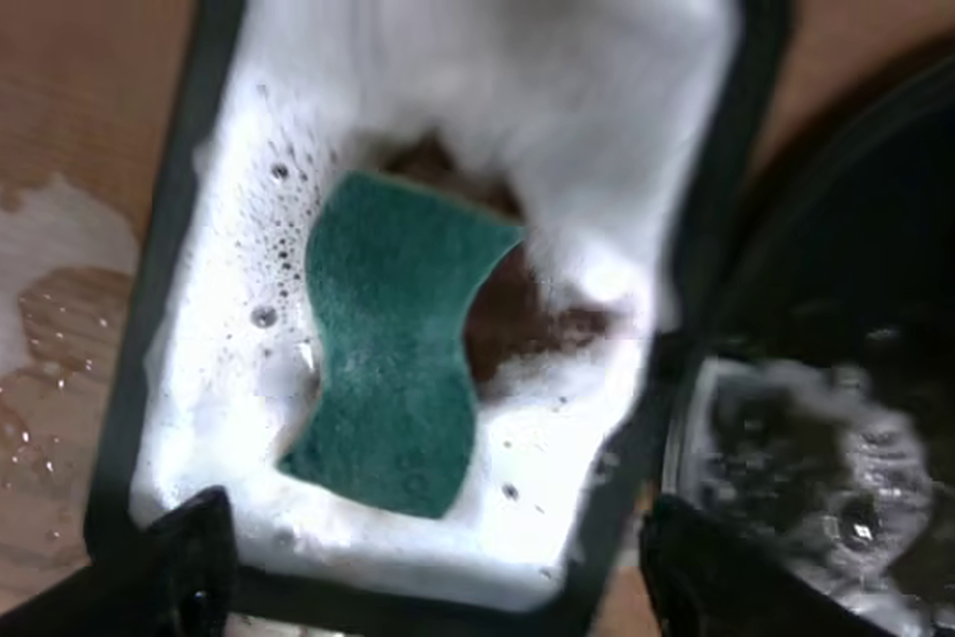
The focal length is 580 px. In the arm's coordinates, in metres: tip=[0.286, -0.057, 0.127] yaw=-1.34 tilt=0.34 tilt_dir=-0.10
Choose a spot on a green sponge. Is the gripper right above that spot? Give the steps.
Green sponge: at (391, 345)
Going straight down, the gripper lands at: (401, 371)
Gap right in the image ≈ -0.003 m
Gap up in the image ≈ 0.009 m
Image right, in the arm's axes = (cos(yaw), sin(yaw)) = (cos(-1.34), sin(-1.34)) = (0.229, -0.973)
Image up, in the arm's axes = (-sin(yaw), cos(yaw)) = (0.973, 0.229)
Move = gap right × image right + gap up × image up = -0.003 × (0.229, -0.973) + 0.009 × (0.973, 0.229) = (0.008, 0.005) m
Goal = tip + move = (0.286, -0.057) + (0.008, 0.005) = (0.294, -0.052) m
Length of the move = √(0.008² + 0.005²) = 0.009 m
Lined up (within 0.02 m)? 0.009 < 0.02, so yes
